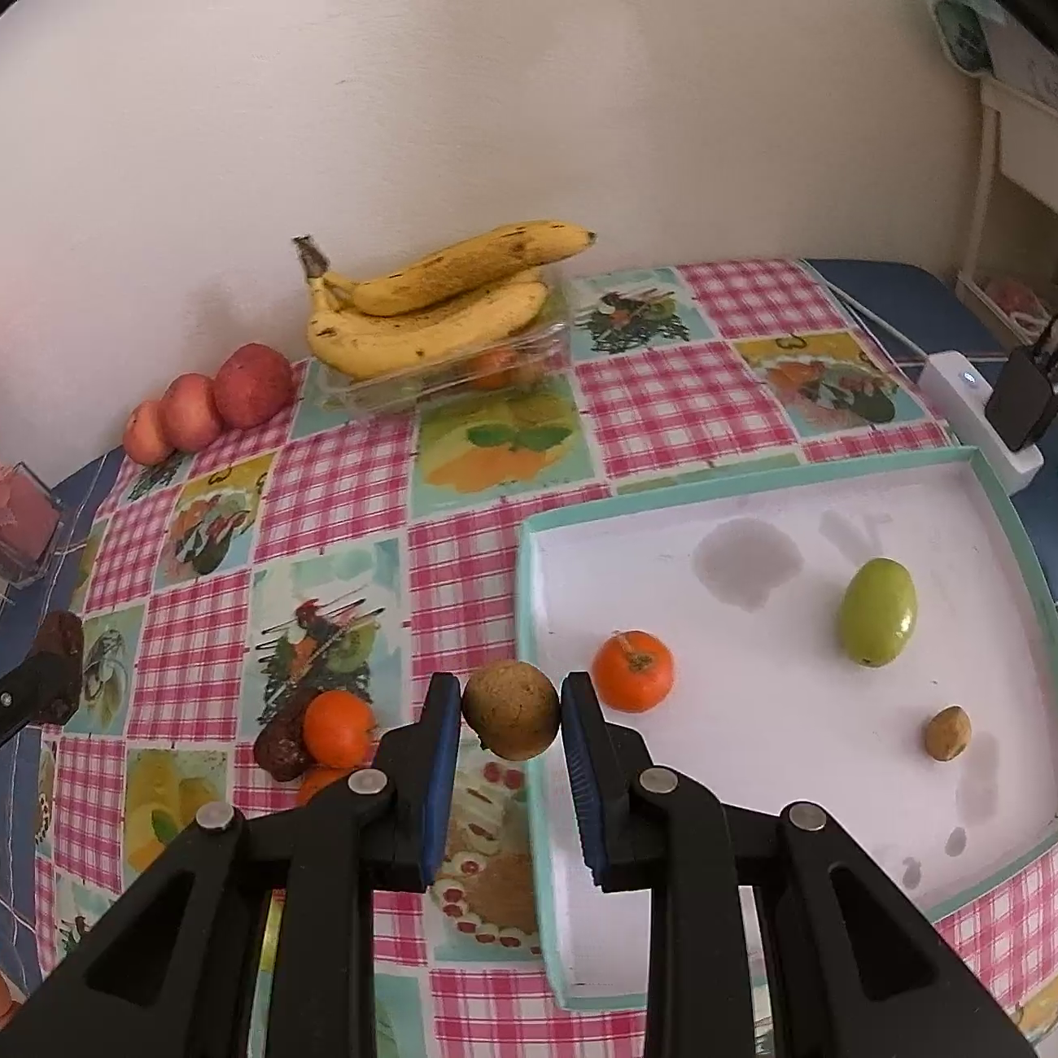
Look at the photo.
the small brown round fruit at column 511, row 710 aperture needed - 2.2 centimetres
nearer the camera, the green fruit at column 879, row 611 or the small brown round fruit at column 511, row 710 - The small brown round fruit
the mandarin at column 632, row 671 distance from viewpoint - 19.4 centimetres
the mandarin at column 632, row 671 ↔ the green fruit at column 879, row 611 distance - 11.4 centimetres
